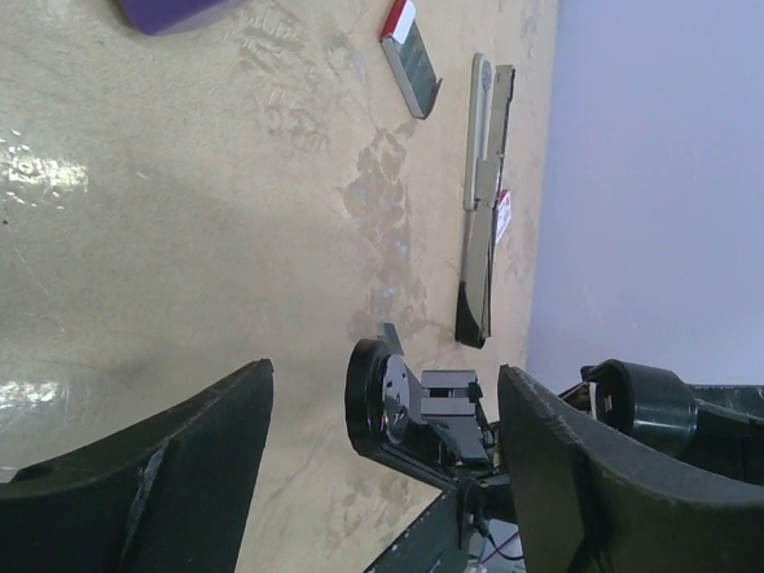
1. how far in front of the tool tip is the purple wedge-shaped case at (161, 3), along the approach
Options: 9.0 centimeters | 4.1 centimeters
9.0 centimeters
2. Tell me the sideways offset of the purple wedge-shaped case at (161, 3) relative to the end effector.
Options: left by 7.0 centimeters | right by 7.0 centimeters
left by 7.0 centimeters
